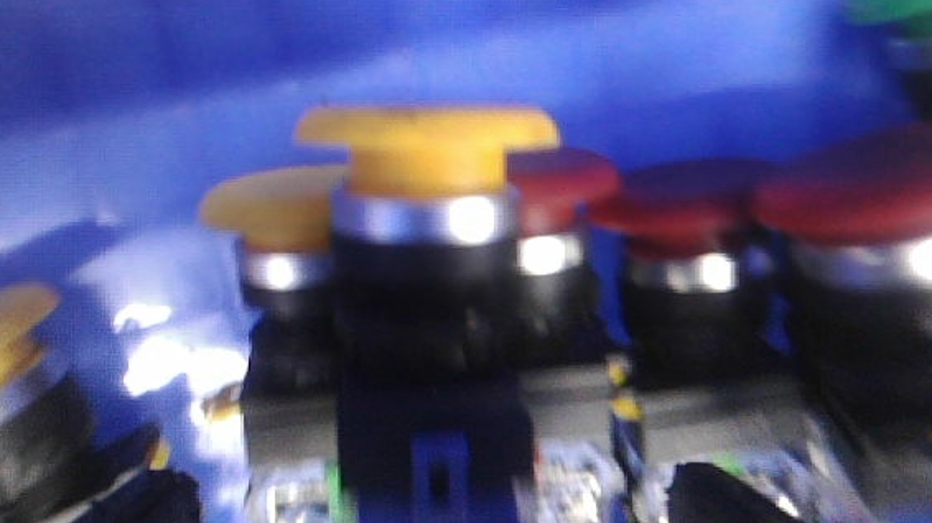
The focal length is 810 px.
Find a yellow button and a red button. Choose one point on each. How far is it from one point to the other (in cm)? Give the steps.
Yellow button: pixel (410, 153), depth ≈ 12.7 cm
Red button: pixel (557, 181), depth ≈ 14.3 cm
Offset in the image plane ≈ 2.6 cm
Depth offset = 14.3 - 12.7 = 1.6 cm
Total distance = √(offset in the image plane² + depth offset²) = √(2.6² + 1.6²) = 3.1 cm
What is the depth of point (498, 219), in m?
0.13
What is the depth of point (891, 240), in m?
0.13
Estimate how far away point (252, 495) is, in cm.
16.4
